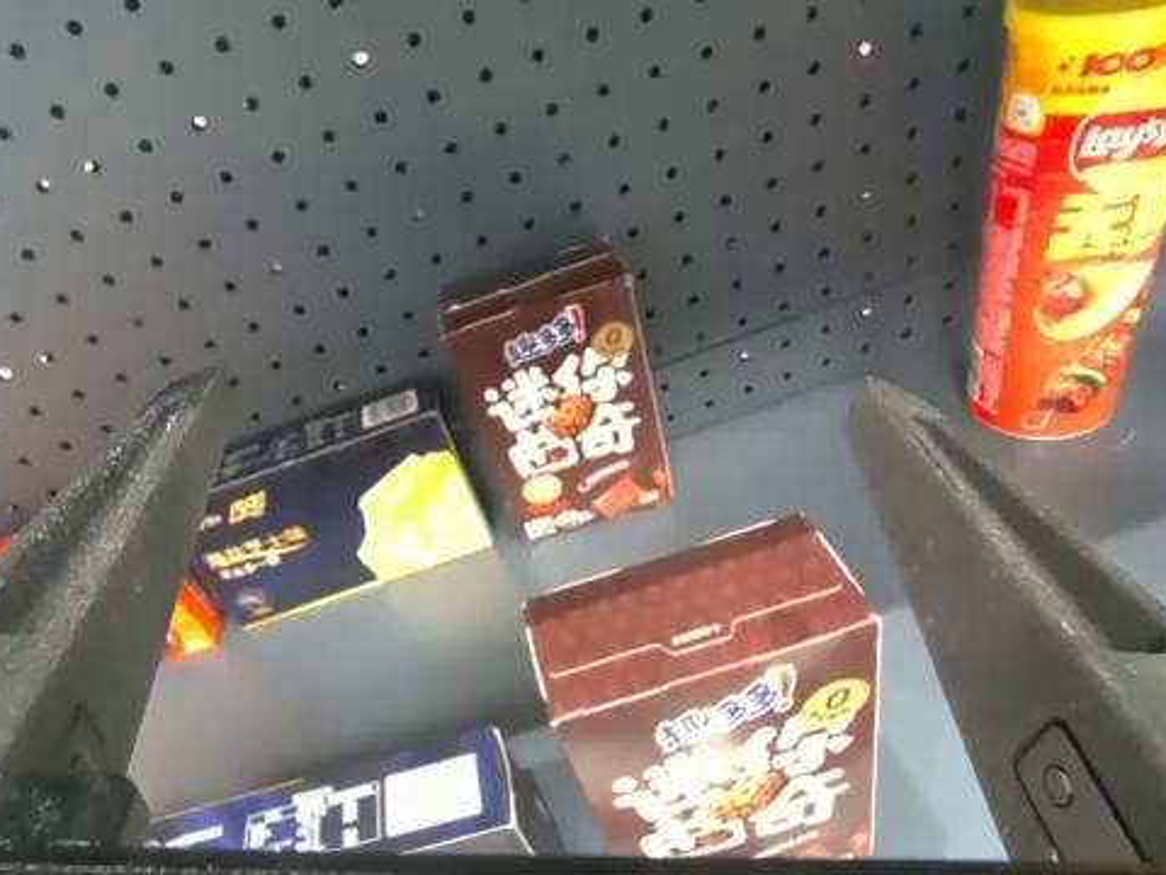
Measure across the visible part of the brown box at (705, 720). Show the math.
True size ≈ 8.8 cm
Edges: (572, 760), (878, 670)
Apparent size = sqrt((878 - 572)^2 + (760 - 670)^2) = 319 px
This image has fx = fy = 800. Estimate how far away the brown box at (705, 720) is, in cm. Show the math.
Depth = focal length * true size / apparent size = 800 * 8.8 / 319 = 22.1 cm
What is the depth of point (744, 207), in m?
0.408
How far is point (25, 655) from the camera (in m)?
0.067
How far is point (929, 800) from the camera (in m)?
0.308
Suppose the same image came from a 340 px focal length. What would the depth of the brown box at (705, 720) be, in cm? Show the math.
Depth = focal length * true size / apparent size = 340 * 8.8 / 319 = 9.4 cm
